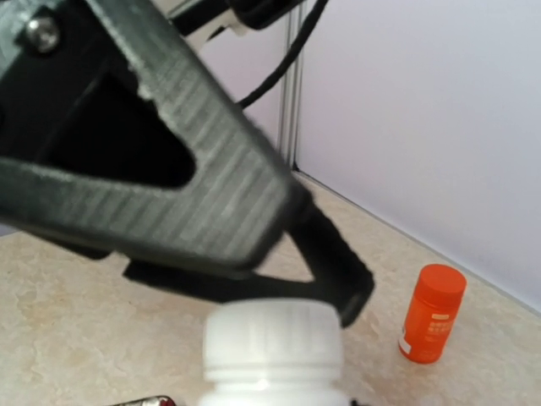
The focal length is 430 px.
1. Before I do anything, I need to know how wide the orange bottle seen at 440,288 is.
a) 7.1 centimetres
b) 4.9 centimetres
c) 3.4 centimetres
b)
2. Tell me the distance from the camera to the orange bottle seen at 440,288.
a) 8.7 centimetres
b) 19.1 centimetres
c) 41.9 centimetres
c)
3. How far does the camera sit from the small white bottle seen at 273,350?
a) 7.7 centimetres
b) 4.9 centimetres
a)
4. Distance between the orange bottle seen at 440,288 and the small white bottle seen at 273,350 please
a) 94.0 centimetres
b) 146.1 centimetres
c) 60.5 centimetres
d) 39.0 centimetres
d)
